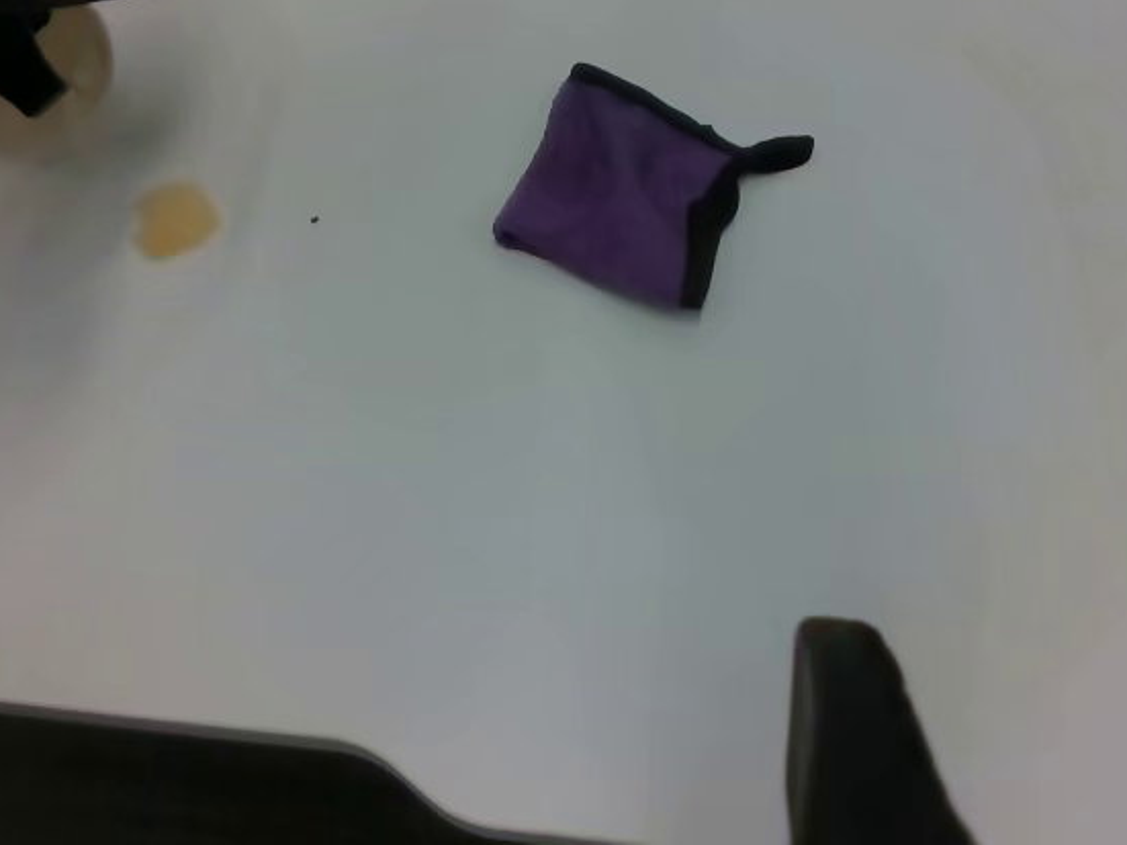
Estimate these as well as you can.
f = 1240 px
- Width of the stain please.
- 3.7 cm
- What's the distance to the stain from the camera position?
- 59.7 cm
- What is the Euclidean distance between the stain at (x=178, y=217) and the rag at (x=622, y=209)?
- 21.2 cm
- How much distance separates the camera from the rag?
- 59.4 cm
